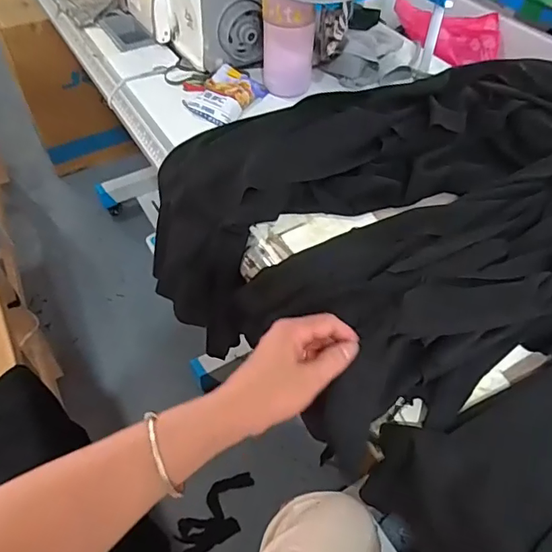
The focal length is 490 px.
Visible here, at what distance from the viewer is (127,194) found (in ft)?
5.337

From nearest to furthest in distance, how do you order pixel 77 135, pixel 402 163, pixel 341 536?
pixel 341 536 → pixel 402 163 → pixel 77 135

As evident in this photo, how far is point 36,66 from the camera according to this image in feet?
4.969

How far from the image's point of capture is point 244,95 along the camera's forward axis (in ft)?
2.423

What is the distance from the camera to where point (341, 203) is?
0.596 meters

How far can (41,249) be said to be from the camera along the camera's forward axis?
5.293ft

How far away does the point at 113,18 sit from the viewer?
0.930 metres

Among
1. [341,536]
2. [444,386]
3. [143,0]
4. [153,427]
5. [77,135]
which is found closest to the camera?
[153,427]

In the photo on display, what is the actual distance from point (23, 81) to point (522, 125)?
57.94 inches

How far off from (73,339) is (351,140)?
1.054 metres

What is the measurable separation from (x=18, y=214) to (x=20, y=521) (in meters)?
1.567

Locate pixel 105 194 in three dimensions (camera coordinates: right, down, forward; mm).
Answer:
(-546, -262, 1584)

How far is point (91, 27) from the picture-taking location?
90.7cm

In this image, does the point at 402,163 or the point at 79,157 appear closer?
the point at 402,163

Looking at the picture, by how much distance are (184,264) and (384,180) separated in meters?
0.270

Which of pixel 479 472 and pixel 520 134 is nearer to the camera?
pixel 479 472

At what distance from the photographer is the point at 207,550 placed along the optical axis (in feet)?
3.497

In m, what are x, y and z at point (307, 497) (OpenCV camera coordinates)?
(0.041, 0.288, 0.643)

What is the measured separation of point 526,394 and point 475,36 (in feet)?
3.022

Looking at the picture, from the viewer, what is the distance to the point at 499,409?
42.9 centimetres

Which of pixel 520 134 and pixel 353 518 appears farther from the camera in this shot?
pixel 520 134

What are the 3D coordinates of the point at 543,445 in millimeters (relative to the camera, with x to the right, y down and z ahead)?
(220, 140, 407)

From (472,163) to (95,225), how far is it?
135.6 centimetres
